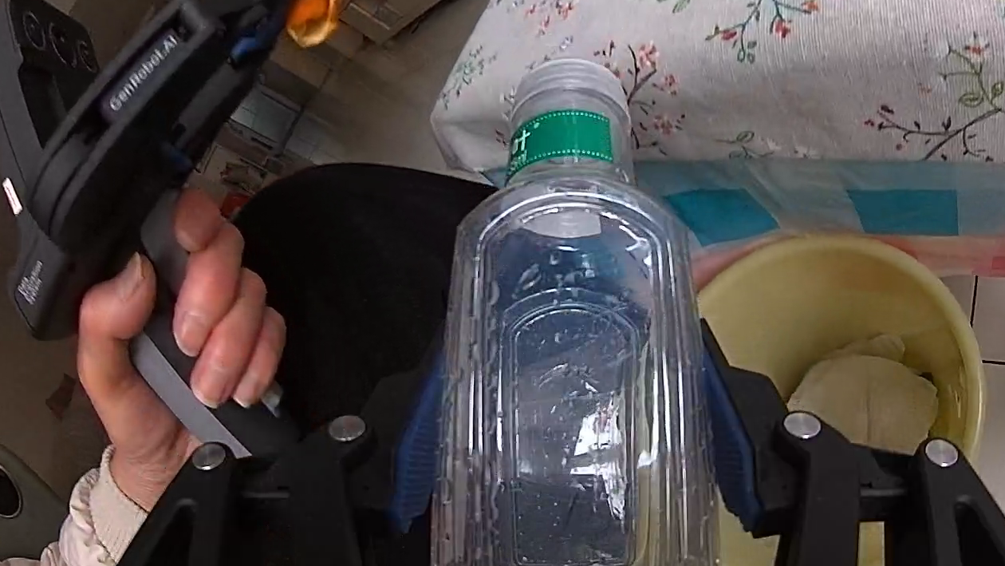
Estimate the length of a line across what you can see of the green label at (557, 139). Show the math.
Physical span ~ 2.8 cm
Edge pixels: (511, 147), (610, 131)
Span in the image = sqrt((610 - 511)**2 + (147 - 131)**2) = 100 px
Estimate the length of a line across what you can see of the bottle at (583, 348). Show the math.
Physical span ~ 5.2 cm
Edge pixels: (446, 348), (701, 348)
Span in the image = 701 - 446 = 255 px
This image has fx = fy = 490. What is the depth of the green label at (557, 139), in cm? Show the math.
Depth = focal length * physical span / span in the image = 490 * 2.8 / 100 = 13.7 cm
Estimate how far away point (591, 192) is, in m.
0.110
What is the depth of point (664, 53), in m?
0.157
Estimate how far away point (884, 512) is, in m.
0.058
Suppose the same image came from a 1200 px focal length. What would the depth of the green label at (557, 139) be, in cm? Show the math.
Depth = focal length * physical span / span in the image = 1200 * 2.8 / 100 = 33.6 cm
